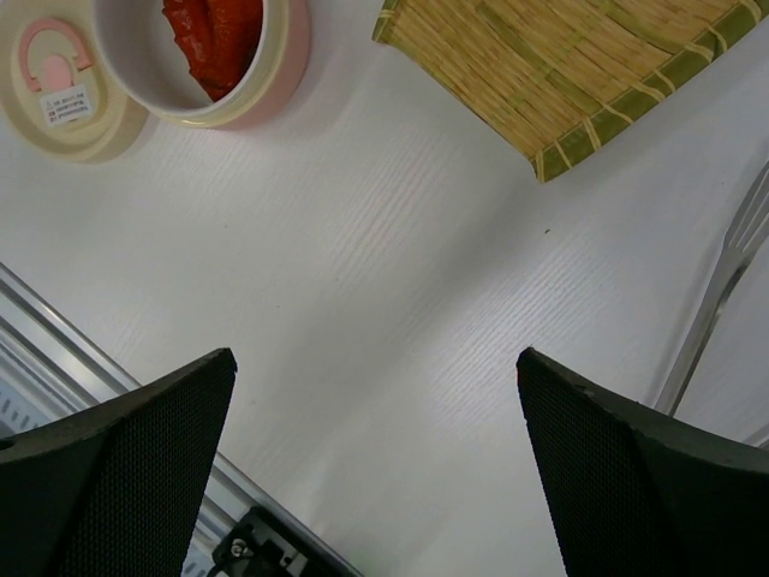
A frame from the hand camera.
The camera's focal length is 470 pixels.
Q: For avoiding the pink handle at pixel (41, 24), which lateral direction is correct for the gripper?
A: right
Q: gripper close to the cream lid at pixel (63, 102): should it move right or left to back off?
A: right
